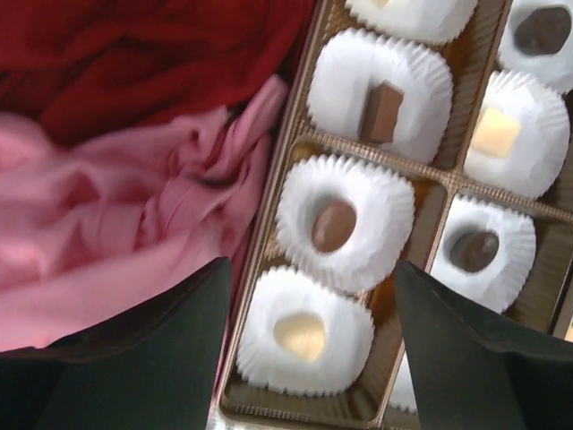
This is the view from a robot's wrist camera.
How much farther the spot at (x=56, y=88) is than the spot at (x=100, y=352) from the camera: 5.4 inches.
How much farther the spot at (x=327, y=65) is than the spot at (x=174, y=193) from the camera: 1.6 inches.
How much farther the spot at (x=392, y=224) is than the spot at (x=89, y=322) from the camera: 3.2 inches.
In camera coordinates, the spot at (x=116, y=108) has a depth of 8.1 inches.
Measured point to point, the spot at (x=116, y=108) and the spot at (x=174, y=193) are 2.3 inches apart.
